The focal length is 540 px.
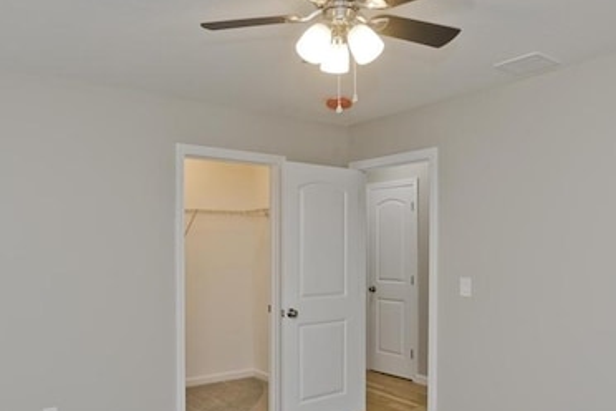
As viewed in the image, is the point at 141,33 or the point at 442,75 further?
the point at 442,75

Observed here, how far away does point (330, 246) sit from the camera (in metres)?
4.10

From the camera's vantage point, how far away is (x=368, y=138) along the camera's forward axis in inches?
170

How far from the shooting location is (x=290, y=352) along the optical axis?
381 centimetres

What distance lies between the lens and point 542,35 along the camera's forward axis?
2.65 metres

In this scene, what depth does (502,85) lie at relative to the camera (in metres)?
3.36

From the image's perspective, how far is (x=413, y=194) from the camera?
560 cm

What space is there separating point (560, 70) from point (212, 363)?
155 inches

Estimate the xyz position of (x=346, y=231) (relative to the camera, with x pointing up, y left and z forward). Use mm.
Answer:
(-211, -297, 4227)

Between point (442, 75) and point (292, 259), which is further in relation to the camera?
point (292, 259)

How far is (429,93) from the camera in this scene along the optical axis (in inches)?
140

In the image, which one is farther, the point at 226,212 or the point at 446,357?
the point at 226,212

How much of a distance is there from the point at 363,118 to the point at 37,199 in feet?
7.88

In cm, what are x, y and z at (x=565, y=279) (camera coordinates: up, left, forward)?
(-41, -141, 301)

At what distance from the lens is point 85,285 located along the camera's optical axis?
10.2 feet

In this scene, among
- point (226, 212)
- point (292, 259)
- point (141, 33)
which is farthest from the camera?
point (226, 212)

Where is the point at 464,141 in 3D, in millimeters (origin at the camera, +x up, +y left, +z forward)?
(398, -1002, 3592)

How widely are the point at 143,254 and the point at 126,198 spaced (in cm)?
37

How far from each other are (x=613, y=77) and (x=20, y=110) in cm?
314

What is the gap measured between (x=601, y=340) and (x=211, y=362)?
3578mm

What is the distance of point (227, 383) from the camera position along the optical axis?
5161mm

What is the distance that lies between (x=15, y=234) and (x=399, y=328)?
3880mm

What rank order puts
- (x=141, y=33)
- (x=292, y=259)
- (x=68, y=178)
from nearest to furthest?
(x=141, y=33) → (x=68, y=178) → (x=292, y=259)
